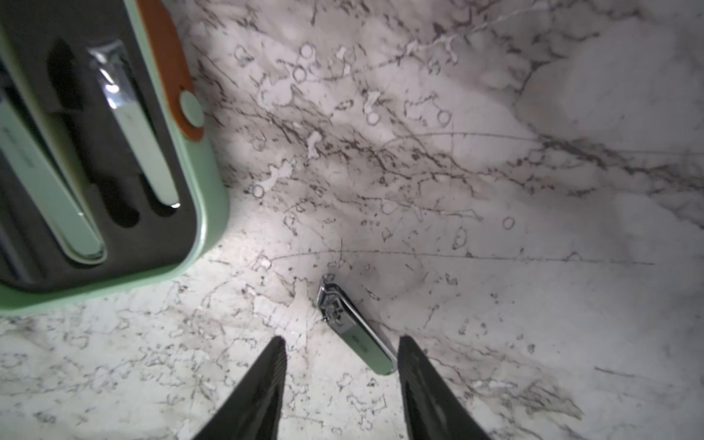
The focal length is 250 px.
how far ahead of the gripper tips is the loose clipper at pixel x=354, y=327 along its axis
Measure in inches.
0.6 in
